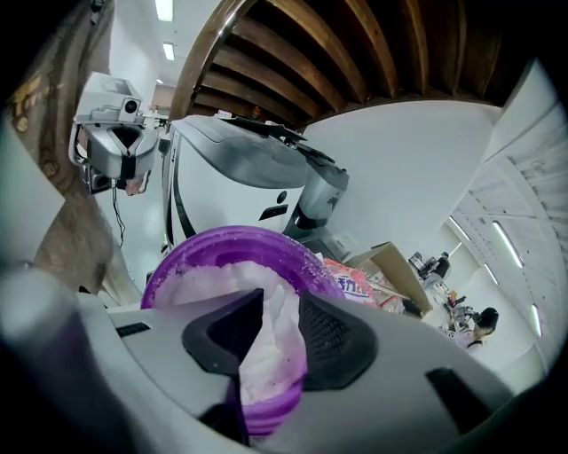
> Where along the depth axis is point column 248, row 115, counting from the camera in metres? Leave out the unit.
1.222
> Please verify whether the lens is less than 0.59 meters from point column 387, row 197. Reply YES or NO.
NO.
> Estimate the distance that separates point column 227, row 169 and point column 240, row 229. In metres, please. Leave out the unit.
0.243
